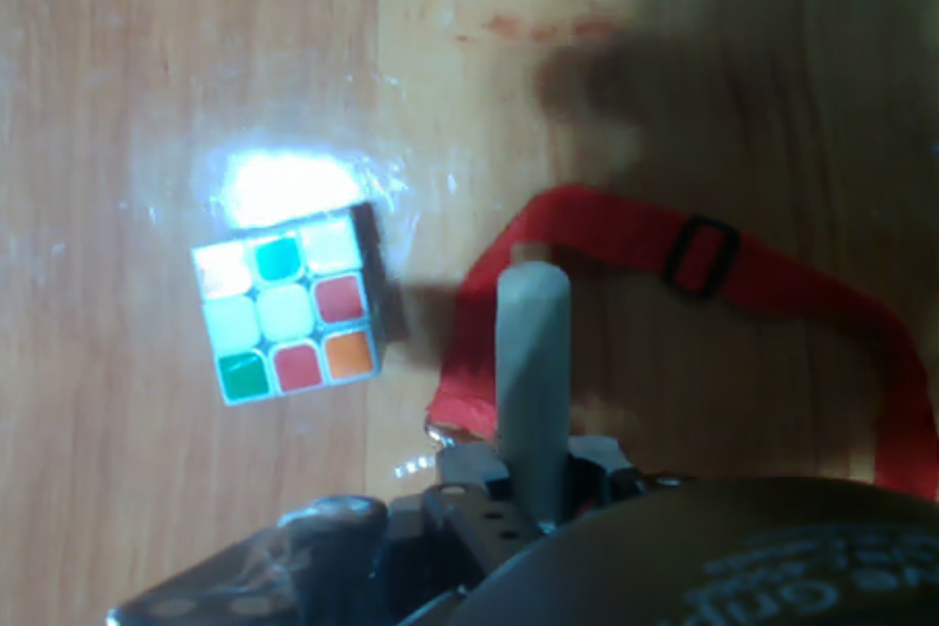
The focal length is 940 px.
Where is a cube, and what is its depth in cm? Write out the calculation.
Position in the image: (291, 291)
Edges: (205, 327), (377, 289)
Span in pixels = sqrt((377 - 205)^2 + (327 - 289)^2) = 176 px
Actual span: about 5.9 cm
Depth = focal length * actual span / span in pixels = 940 * 5.9 / 176 = 31.5 cm
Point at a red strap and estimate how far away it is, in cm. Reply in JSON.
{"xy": [622, 231], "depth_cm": 35.5}
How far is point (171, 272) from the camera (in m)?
0.370
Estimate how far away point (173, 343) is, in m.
0.373
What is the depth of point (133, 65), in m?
0.361
